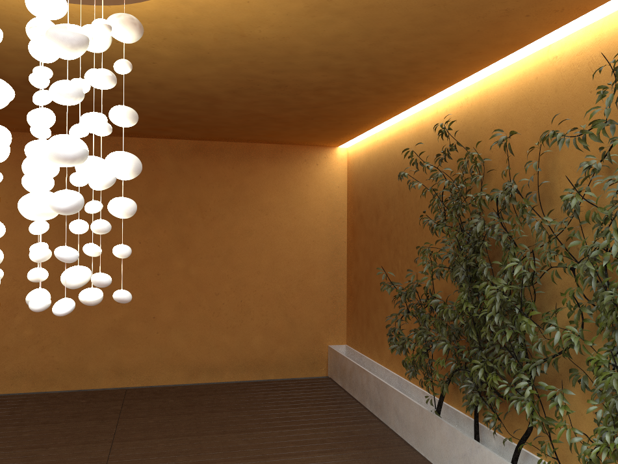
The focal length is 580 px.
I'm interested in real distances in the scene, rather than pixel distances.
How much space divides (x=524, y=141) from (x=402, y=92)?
1.28 m

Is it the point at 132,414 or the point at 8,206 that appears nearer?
the point at 132,414

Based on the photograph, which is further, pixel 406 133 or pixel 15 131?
pixel 15 131

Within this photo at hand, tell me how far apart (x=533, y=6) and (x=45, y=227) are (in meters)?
2.62

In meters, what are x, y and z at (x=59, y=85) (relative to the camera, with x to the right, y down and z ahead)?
(-0.89, -0.52, 2.05)

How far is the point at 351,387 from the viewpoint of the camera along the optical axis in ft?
21.5

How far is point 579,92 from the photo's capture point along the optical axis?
333 cm

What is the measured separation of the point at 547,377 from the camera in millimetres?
3582

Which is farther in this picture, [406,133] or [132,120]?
[406,133]

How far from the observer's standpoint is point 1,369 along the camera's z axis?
6.59 meters

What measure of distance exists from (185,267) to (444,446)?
3.92m

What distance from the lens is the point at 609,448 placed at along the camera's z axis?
8.66ft

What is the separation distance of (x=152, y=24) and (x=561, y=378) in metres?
3.18

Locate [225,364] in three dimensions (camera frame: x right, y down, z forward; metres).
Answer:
(-1.05, 1.66, 7.20)

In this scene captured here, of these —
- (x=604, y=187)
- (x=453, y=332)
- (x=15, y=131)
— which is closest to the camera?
(x=604, y=187)

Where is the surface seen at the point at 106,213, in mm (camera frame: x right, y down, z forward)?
(-2410, -225, 6888)

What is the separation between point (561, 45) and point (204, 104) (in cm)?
304

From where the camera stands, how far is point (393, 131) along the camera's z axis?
607 cm

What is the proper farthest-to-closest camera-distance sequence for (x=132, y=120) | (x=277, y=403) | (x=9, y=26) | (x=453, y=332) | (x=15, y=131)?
(x=15, y=131) > (x=277, y=403) > (x=453, y=332) > (x=9, y=26) > (x=132, y=120)

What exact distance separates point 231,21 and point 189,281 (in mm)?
4373

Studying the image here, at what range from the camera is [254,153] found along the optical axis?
7.32 meters

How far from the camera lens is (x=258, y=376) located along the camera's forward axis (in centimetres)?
730

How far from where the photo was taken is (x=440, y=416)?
4.57 meters
